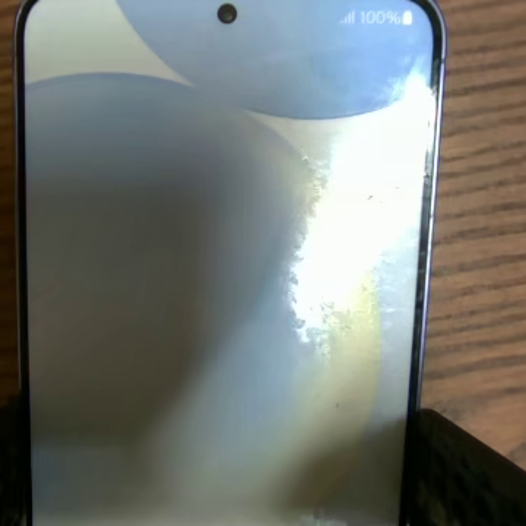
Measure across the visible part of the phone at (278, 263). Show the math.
Actual span ≈ 7.2 cm
Opposite edges: (19, 263), (428, 263)
Span in the image = 428 - 19 = 409 px
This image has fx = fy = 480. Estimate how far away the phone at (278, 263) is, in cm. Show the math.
Depth = focal length * actual span / span in the image = 480 * 7.2 / 409 = 8.4 cm
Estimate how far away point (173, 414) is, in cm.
8.6
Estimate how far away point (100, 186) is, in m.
0.080
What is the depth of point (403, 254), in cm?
8.3
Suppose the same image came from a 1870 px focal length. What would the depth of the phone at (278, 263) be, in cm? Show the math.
Depth = focal length * actual span / span in the image = 1870 * 7.2 / 409 = 32.9 cm
